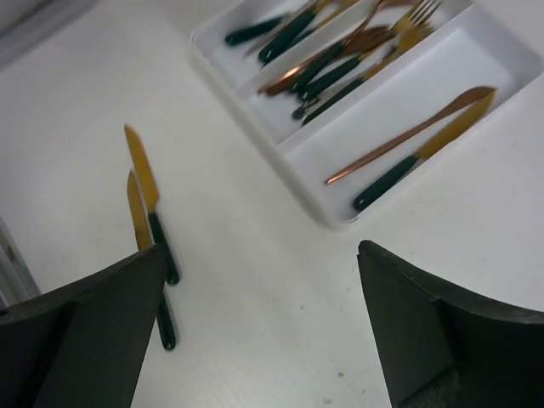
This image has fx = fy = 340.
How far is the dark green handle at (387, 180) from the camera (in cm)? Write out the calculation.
Real span ≈ 8.5 cm
Edges: (354, 208), (416, 157)
Span in pixels = √((416 - 354)² + (208 - 157)²) = 80 px
Depth = focal length × real span / span in pixels = 340 × 8.5 / 80 = 36.1 cm
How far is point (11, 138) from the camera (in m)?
0.403
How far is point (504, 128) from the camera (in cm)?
34.9
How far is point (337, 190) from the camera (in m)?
0.345
